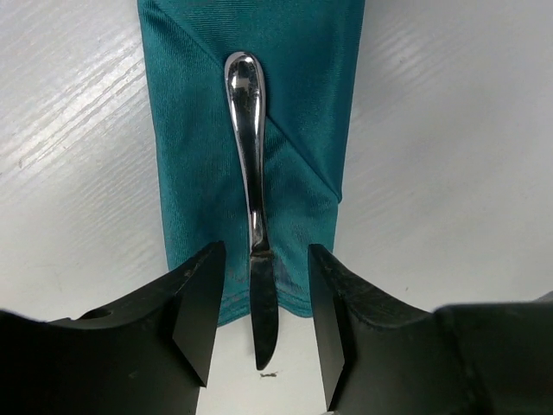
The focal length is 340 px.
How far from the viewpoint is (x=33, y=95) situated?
0.462 ft

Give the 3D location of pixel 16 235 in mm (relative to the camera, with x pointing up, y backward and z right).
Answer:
(-12, -167, -131)

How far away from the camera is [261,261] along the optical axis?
0.18 m

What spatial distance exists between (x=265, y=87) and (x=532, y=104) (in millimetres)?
143

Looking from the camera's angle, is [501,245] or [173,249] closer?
[173,249]

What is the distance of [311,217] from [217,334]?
100 millimetres

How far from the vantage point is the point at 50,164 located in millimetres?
155

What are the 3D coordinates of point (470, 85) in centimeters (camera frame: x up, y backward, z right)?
(6.4, -16.8, 9.6)

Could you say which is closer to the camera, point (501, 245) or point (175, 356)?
point (175, 356)

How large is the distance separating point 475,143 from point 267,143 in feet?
0.38

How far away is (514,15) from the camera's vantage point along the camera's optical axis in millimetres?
156

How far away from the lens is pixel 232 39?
0.14 meters

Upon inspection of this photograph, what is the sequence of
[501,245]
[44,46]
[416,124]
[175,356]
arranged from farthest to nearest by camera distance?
1. [501,245]
2. [416,124]
3. [44,46]
4. [175,356]

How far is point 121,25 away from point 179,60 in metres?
0.03

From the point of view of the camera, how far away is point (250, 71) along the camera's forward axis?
146 mm

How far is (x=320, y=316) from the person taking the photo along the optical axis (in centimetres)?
12.2

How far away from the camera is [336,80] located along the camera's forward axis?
150 millimetres

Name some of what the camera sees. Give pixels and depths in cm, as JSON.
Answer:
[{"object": "silver knife", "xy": [248, 129], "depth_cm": 15.6}, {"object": "narrow case", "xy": [294, 104], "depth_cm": 15.3}]
